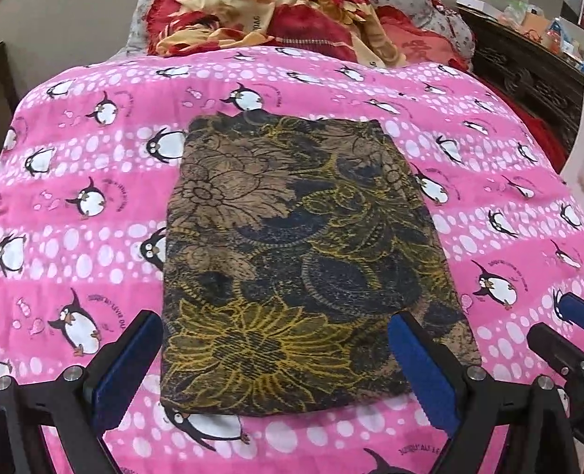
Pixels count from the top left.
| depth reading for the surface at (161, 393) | 14.6 cm |
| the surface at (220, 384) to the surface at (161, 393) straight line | 4.4 cm |
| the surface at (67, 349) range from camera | 15.8 cm |
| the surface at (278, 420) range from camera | 15.5 cm |
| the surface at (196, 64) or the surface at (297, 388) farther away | The surface at (196, 64) |
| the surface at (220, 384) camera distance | 14.3 cm |
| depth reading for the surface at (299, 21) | 63.0 cm |
